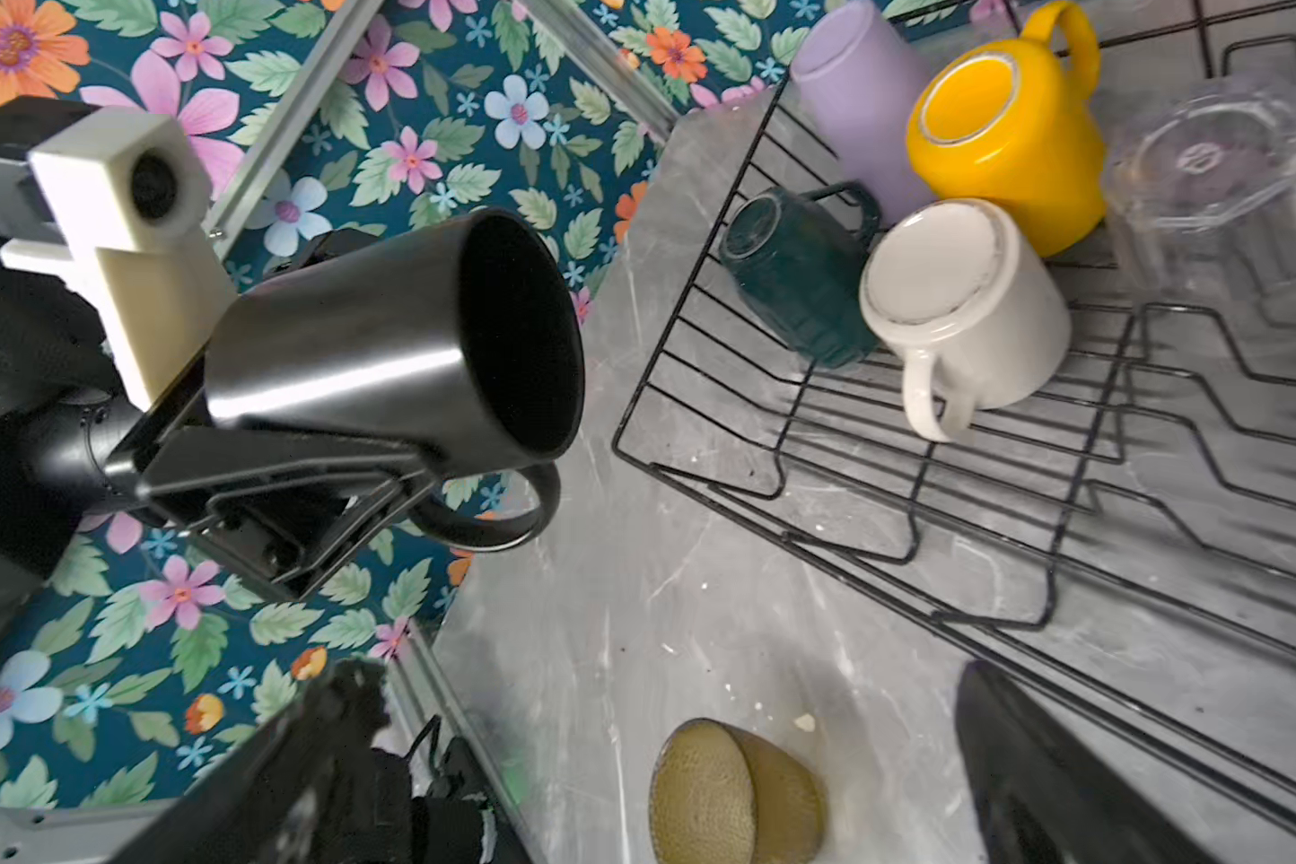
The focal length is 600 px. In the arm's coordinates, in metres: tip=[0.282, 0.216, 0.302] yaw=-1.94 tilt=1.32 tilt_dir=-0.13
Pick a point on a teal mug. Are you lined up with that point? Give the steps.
Teal mug: at (791, 255)
Spot straight below the gripper: (1132, 848)
Gap right in the picture ≈ -0.023 m
Gap up in the picture ≈ 0.260 m
Picture right, in the arm's axes = (cos(yaw), sin(yaw)) = (cos(-1.94), sin(-1.94)) = (-0.361, -0.933)
Picture up, in the arm's axes = (-sin(yaw), cos(yaw)) = (0.933, -0.361)
Move = gap right * picture right + gap up * picture up = -0.023 * (-0.361, -0.933) + 0.260 * (0.933, -0.361) = (0.251, -0.072) m
New position = tip + move = (0.282, 0.216) + (0.251, -0.072) = (0.533, 0.144) m
Distance to move = sqrt(0.251^2 + (-0.072)^2) = 0.261 m
Lined up (within 0.02 m)? 0.261 >= 0.02, so no
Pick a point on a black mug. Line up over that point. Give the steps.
Black mug: at (414, 340)
Spot straight below the gripper: (1132, 848)
Gap right in the picture ≈ -0.059 m
Gap up in the picture ≈ 0.088 m
Picture right, in the arm's axes = (cos(yaw), sin(yaw)) = (cos(-1.94), sin(-1.94)) = (-0.361, -0.933)
Picture up, in the arm's axes = (-sin(yaw), cos(yaw)) = (0.933, -0.361)
Move = gap right * picture right + gap up * picture up = -0.059 * (-0.361, -0.933) + 0.088 * (0.933, -0.361) = (0.103, 0.023) m
New position = tip + move = (0.282, 0.216) + (0.103, 0.023) = (0.385, 0.239) m
Distance to move = sqrt(0.103^2 + 0.023^2) = 0.106 m
Lined up already (within 0.02 m)? 0.106 >= 0.02, so no
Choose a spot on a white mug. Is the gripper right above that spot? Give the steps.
White mug: at (965, 307)
Spot straight below the gripper: (1132, 848)
Gap right in the picture ≈ 0.046 m (measured parallel to the ground, though from here the point appears left of the landing spot)
Gap up in the picture ≈ 0.181 m
Picture right, in the arm's axes = (cos(yaw), sin(yaw)) = (cos(-1.94), sin(-1.94)) = (-0.361, -0.933)
Picture up, in the arm's axes = (-sin(yaw), cos(yaw)) = (0.933, -0.361)
Move = gap right * picture right + gap up * picture up = 0.046 * (-0.361, -0.933) + 0.181 * (0.933, -0.361) = (0.152, -0.108) m
New position = tip + move = (0.282, 0.216) + (0.152, -0.108) = (0.434, 0.108) m
Distance to move = sqrt(0.152^2 + (-0.108)^2) = 0.186 m
Lined up (within 0.02 m)? 0.186 >= 0.02, so no
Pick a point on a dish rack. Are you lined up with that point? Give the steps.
Dish rack: at (1192, 538)
Spot straight below the gripper: (1132, 848)
Gap right in the picture ≈ 0.075 m
Gap up in the picture ≈ 0.098 m
Picture right, in the arm's axes = (cos(yaw), sin(yaw)) = (cos(-1.94), sin(-1.94)) = (-0.361, -0.933)
Picture up, in the arm's axes = (-sin(yaw), cos(yaw)) = (0.933, -0.361)
Move = gap right * picture right + gap up * picture up = 0.075 * (-0.361, -0.933) + 0.098 * (0.933, -0.361) = (0.064, -0.105) m
New position = tip + move = (0.282, 0.216) + (0.064, -0.105) = (0.346, 0.111) m
Distance to move = sqrt(0.064^2 + (-0.105)^2) = 0.123 m
Lined up (within 0.02 m)? 0.123 >= 0.02, so no
